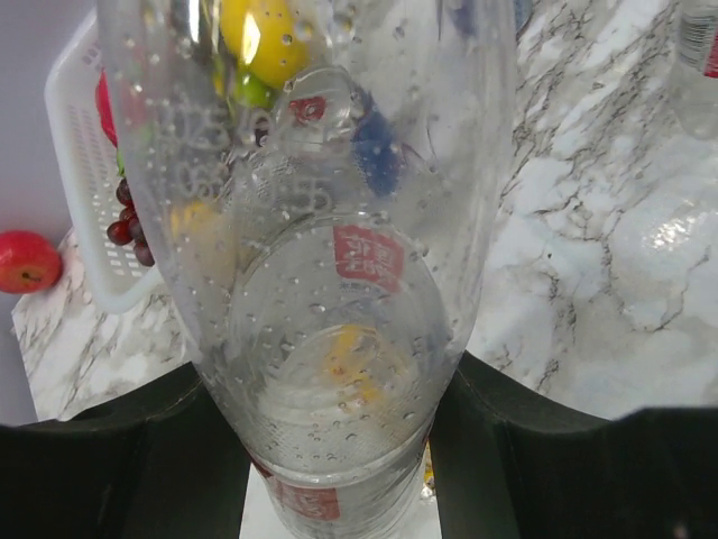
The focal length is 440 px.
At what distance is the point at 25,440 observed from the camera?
4.3cm

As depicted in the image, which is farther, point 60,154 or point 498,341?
point 60,154

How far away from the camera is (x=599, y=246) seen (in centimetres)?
26.4

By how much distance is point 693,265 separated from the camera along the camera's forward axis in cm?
23.9

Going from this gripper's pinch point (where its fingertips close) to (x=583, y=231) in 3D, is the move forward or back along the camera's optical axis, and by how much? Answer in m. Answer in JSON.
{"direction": "forward", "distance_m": 0.122}

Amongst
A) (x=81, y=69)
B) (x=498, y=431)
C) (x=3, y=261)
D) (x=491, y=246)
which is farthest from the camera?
(x=3, y=261)

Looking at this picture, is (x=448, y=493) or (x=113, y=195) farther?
(x=113, y=195)

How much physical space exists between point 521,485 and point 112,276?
355mm

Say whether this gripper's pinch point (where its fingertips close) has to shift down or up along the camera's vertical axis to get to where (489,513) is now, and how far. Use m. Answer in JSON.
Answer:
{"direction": "down", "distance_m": 0.019}

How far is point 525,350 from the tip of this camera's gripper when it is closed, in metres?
0.17

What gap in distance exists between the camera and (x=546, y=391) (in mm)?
260

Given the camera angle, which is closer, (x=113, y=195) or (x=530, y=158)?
(x=530, y=158)

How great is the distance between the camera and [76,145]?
424 millimetres

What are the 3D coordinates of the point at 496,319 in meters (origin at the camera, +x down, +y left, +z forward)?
(0.029, -0.087, 0.284)

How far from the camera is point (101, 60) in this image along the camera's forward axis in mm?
472

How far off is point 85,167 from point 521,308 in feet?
1.32

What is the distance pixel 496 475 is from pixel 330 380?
0.03m

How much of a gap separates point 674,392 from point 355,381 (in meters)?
0.24

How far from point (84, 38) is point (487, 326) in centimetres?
49.7

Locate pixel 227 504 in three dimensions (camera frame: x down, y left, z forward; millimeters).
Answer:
(55, 32, 103)

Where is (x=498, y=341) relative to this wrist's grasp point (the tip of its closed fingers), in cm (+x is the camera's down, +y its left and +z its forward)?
(2.4, -9.4, 13.1)

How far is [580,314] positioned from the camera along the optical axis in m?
0.26

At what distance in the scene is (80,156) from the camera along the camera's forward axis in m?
0.41

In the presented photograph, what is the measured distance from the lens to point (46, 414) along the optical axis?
50.9cm

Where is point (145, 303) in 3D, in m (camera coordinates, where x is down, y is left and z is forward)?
(0.031, 0.231, 0.466)

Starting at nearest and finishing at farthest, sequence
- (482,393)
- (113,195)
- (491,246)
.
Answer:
(482,393), (491,246), (113,195)

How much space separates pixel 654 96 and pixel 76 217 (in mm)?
437
